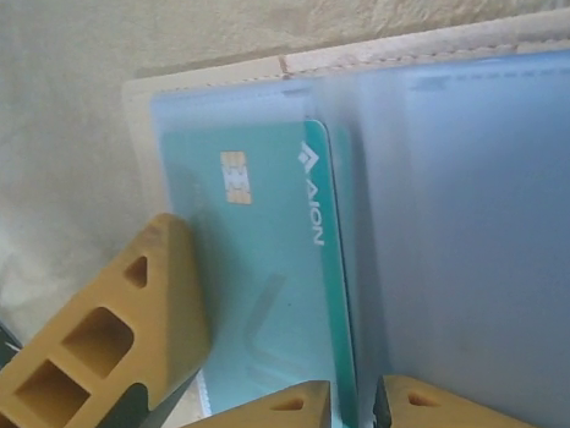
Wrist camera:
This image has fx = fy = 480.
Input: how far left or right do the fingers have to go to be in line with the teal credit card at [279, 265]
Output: Around 1.6 cm left.
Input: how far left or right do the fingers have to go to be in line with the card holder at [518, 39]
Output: Around 2.1 cm right.
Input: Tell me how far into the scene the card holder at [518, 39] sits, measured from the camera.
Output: Estimated at 6.3 cm.
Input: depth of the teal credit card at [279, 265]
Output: Looks like 10.0 cm.
